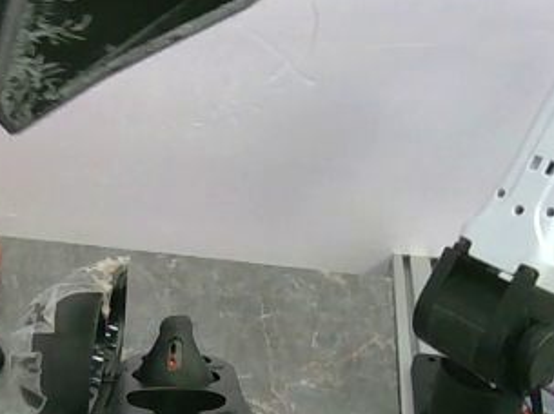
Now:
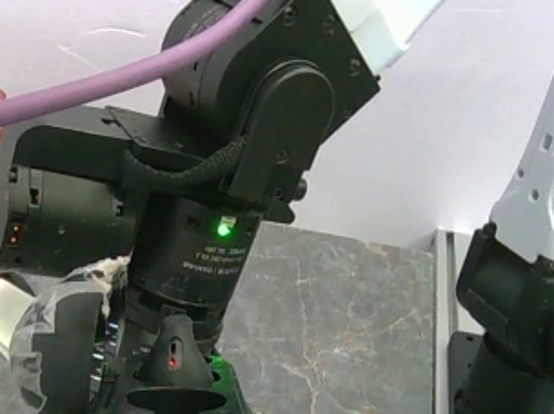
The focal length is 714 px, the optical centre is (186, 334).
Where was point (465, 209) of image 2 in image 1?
[421, 233]
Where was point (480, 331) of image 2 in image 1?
[439, 353]
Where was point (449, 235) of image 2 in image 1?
[406, 258]
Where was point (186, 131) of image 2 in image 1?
moved
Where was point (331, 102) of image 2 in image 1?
moved
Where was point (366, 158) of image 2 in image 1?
[318, 191]
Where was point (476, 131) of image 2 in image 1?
[421, 158]
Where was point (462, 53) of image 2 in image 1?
[399, 85]
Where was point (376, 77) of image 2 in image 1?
moved
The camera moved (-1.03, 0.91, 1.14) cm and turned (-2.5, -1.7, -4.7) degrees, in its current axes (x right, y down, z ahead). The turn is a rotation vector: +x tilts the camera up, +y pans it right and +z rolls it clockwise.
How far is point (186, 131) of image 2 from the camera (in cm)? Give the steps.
Same point in image 1: it moved, so can't triangulate
Depth ≈ 29.5 cm
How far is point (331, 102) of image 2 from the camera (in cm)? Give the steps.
Same point in image 1: it moved, so can't triangulate
Depth ≈ 26.8 cm
